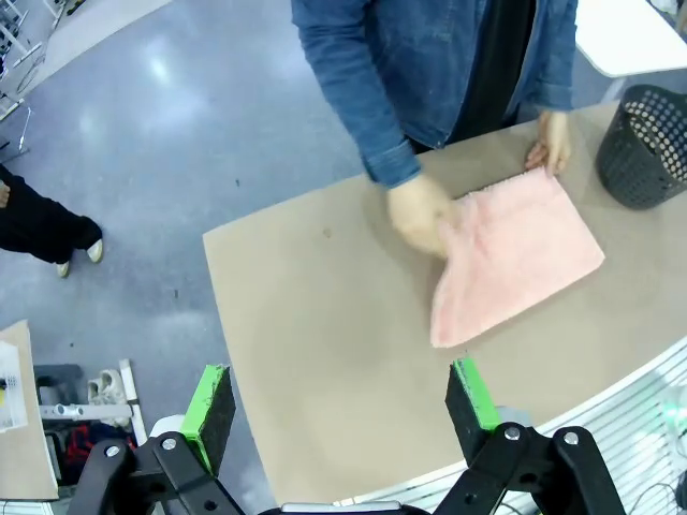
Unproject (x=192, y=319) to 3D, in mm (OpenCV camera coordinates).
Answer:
(-691, 255, 1694)

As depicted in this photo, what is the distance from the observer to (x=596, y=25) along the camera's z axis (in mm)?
884

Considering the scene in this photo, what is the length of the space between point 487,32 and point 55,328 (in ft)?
7.83

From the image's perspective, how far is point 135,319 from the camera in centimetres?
173.3

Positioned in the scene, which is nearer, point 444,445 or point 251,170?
point 444,445

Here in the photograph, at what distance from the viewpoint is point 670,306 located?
0.64 m

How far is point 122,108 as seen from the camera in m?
2.20

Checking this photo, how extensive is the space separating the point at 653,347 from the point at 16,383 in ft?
5.79

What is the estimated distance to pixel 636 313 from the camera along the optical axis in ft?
2.12

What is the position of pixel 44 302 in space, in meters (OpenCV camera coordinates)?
(-1.790, 0.229, 1.848)

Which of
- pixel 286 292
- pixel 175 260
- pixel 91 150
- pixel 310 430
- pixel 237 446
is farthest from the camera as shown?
pixel 91 150

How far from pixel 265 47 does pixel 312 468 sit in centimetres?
233.9

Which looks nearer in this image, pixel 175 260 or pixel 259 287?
pixel 259 287

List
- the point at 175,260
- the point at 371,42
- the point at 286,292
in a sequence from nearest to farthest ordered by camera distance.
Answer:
the point at 371,42 < the point at 286,292 < the point at 175,260

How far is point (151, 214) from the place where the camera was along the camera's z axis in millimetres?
1893

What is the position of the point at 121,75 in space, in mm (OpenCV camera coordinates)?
(-1634, -1393, 2321)

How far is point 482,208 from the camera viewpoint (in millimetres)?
722

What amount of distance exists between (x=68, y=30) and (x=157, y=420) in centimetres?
394.0

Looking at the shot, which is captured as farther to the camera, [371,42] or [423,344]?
[423,344]

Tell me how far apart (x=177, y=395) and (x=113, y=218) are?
1068 millimetres

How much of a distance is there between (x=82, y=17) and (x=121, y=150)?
2448mm

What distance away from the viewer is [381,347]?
698 millimetres

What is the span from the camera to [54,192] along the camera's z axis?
6.822 ft
